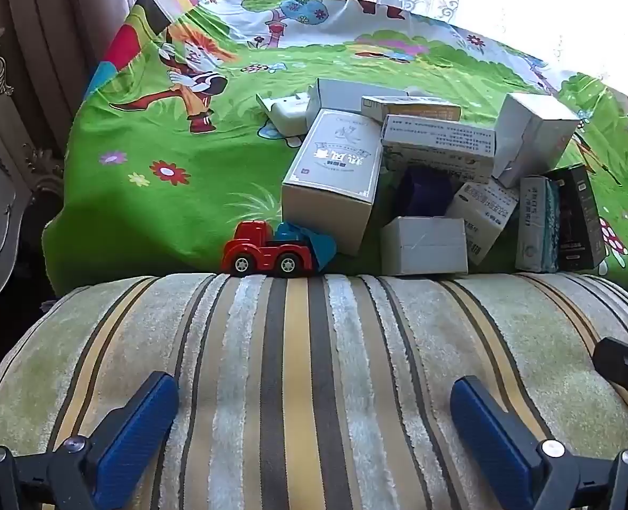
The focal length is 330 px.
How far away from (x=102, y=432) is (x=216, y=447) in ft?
0.124

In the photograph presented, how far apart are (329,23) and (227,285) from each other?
61.5cm

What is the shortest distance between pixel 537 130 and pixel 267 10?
57.0 centimetres

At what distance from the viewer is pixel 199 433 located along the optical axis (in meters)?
0.093

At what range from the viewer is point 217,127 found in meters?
0.301

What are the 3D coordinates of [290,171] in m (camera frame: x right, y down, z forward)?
(-0.013, -0.048, 0.185)

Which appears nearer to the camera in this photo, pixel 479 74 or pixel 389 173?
pixel 389 173

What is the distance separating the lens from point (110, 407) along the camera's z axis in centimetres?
9.8

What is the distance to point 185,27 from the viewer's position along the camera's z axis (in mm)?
369

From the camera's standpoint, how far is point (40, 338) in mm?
124

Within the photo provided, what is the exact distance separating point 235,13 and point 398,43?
0.319 meters

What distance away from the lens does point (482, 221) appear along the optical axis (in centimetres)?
19.2

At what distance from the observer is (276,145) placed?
27.5 cm

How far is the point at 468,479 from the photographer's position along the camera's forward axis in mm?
75

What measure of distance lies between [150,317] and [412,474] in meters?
0.124

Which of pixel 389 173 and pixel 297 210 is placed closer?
pixel 297 210

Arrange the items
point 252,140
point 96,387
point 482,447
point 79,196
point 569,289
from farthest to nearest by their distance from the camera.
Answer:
1. point 252,140
2. point 79,196
3. point 569,289
4. point 96,387
5. point 482,447

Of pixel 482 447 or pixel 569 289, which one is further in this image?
pixel 569 289

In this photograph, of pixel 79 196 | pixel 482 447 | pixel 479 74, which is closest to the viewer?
pixel 482 447

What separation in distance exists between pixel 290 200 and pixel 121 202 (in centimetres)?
12.4

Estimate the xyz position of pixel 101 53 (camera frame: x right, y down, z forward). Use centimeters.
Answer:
(-38.6, -38.2, 42.4)

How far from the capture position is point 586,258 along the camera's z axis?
0.192 metres

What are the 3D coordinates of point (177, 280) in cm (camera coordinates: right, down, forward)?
(-7.4, 1.3, 16.6)
